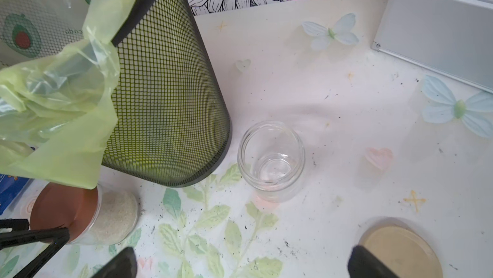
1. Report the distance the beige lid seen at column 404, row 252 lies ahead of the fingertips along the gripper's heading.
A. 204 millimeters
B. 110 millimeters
B. 110 millimeters
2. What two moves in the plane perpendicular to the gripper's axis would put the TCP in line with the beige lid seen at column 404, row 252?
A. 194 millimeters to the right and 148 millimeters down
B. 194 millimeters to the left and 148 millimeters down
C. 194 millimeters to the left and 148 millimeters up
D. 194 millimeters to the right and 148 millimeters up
A. 194 millimeters to the right and 148 millimeters down
